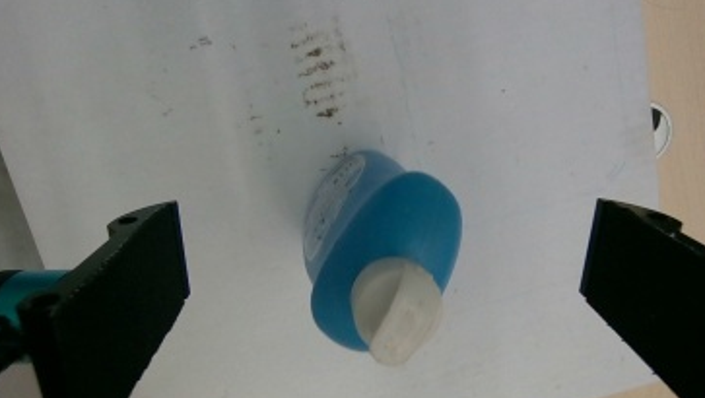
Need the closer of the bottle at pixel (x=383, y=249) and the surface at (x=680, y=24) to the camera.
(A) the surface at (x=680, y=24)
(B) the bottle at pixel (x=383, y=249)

(B) the bottle at pixel (x=383, y=249)

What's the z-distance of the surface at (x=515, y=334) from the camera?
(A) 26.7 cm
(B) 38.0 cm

(B) 38.0 cm

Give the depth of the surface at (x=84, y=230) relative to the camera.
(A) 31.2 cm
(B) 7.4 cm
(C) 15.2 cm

(A) 31.2 cm

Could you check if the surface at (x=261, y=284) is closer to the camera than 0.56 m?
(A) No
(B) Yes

(B) Yes

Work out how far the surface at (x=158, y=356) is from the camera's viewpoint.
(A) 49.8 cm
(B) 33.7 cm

(B) 33.7 cm

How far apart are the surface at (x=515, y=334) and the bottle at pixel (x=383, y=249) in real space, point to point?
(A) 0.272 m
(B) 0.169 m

(A) 0.272 m

